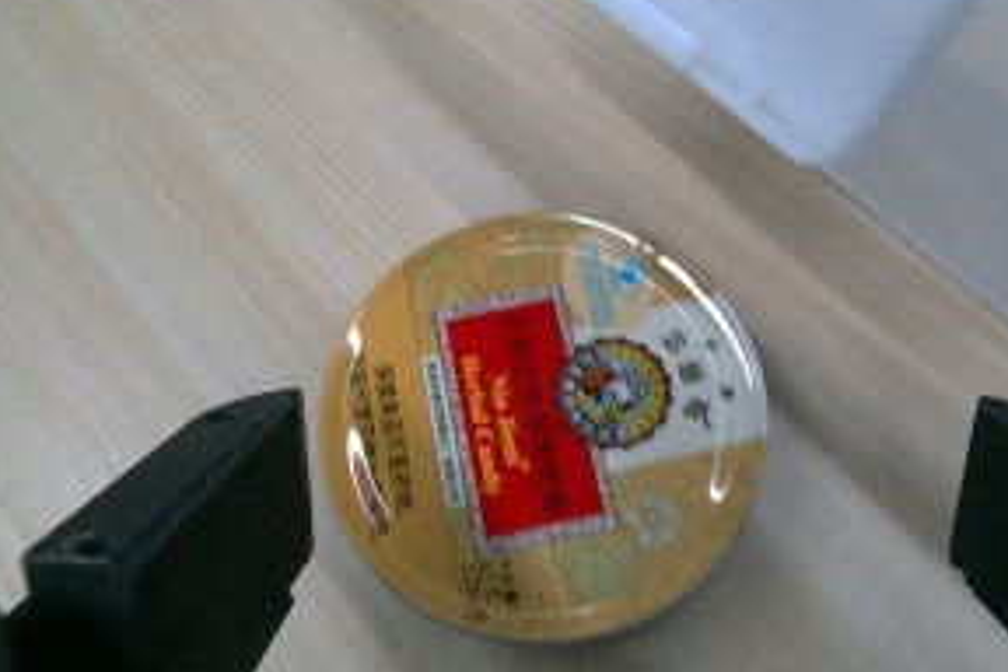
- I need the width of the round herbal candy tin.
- Close to 6.8 cm.
